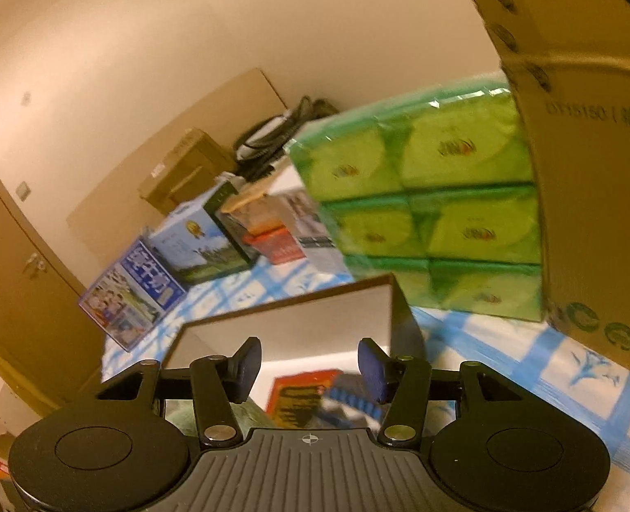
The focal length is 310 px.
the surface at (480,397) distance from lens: 2.8 in.
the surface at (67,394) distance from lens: 55.5 in.
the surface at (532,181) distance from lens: 7.6 in.
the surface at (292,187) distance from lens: 17.4 in.
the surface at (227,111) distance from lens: 57.4 in.
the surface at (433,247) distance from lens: 12.2 in.
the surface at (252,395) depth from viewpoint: 16.3 in.
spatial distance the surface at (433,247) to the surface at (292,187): 8.9 in.
